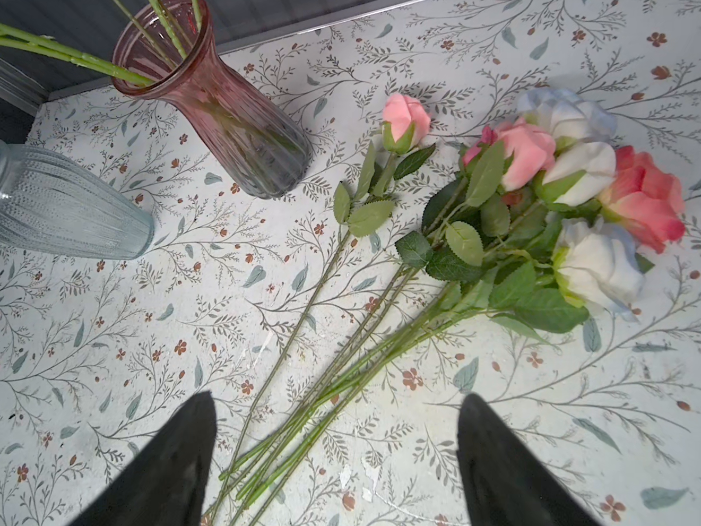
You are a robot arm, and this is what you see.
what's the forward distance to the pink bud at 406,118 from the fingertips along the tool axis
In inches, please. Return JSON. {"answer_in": 13.0}
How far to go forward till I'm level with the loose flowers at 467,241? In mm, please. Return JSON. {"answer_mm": 214}
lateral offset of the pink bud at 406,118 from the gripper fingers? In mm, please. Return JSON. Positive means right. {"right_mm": 82}
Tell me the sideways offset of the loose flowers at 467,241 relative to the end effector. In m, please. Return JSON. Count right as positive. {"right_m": 0.123}
